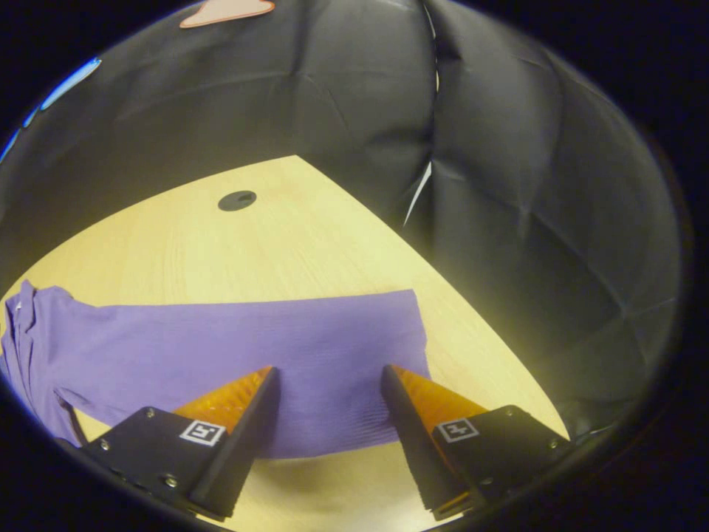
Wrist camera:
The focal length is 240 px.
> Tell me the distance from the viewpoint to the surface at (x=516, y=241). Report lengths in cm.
36.1
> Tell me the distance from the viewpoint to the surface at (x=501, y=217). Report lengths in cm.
36.6
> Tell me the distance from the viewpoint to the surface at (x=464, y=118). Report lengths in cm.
30.8
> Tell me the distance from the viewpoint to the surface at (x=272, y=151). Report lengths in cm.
42.5
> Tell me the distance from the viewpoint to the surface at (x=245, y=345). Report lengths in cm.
14.5
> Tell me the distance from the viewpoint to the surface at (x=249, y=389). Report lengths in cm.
9.8
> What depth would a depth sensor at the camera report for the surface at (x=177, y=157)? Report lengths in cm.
30.7
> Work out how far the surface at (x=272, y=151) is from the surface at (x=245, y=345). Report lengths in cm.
45.1
